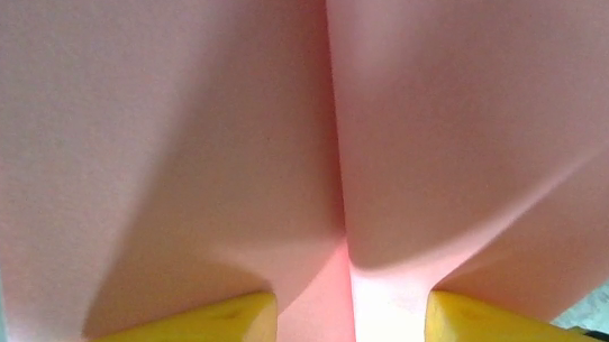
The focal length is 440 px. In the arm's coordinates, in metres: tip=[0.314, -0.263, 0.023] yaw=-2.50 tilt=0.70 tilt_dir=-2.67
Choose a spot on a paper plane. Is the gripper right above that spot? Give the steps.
Paper plane: pixel (475, 68)
Going straight down, the gripper lands at: (325, 288)
Error right in the picture ≈ 0.033 m
Error up in the picture ≈ 0.046 m
Picture right, in the arm's axes = (cos(yaw), sin(yaw)) = (cos(-2.50), sin(-2.50)) = (-0.801, -0.598)
Picture up, in the arm's axes = (-sin(yaw), cos(yaw)) = (0.598, -0.801)
Move = error right * picture right + error up * picture up = 0.033 * (-0.801, -0.598) + 0.046 * (0.598, -0.801) = (0.001, -0.057) m
Target = tip + move = (0.314, -0.263) + (0.001, -0.057) = (0.315, -0.320) m
Distance to move = sqrt(0.001^2 + (-0.057)^2) = 0.057 m
Lined up (within 0.02 m)? 0.057 >= 0.02, so no
